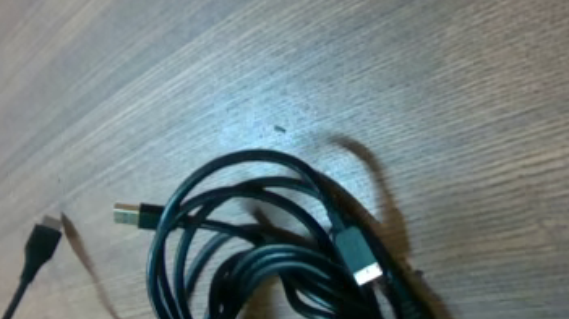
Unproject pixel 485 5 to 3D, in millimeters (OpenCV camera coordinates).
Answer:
(76, -58, 196)

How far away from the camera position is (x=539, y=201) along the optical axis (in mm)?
190

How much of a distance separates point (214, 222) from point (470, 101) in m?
0.147

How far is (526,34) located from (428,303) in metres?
0.116

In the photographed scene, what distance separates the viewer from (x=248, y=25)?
10.67 inches

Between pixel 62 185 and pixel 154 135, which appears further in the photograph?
pixel 62 185

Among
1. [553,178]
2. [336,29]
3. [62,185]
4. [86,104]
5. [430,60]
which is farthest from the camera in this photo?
[62,185]

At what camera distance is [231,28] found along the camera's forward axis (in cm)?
27.9

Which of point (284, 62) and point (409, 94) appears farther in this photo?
point (284, 62)

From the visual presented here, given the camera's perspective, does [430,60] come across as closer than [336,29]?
Yes

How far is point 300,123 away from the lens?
0.256 metres

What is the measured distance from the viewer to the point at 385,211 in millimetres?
231

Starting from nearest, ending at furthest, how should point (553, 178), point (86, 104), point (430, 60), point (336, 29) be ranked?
1. point (553, 178)
2. point (430, 60)
3. point (336, 29)
4. point (86, 104)

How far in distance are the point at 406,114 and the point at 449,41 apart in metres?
0.034

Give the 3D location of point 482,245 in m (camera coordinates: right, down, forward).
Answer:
(0.079, 0.034, 0.205)

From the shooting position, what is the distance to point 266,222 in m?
0.275

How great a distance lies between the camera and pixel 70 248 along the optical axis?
0.405m

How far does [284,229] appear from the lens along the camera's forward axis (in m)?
0.267

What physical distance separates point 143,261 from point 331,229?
0.164m

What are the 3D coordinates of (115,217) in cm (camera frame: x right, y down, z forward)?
(-11.2, 3.9, 35.6)

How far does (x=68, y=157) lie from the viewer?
1.285 ft

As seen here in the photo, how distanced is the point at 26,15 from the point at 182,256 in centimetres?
25.2

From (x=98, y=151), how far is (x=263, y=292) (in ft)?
0.537
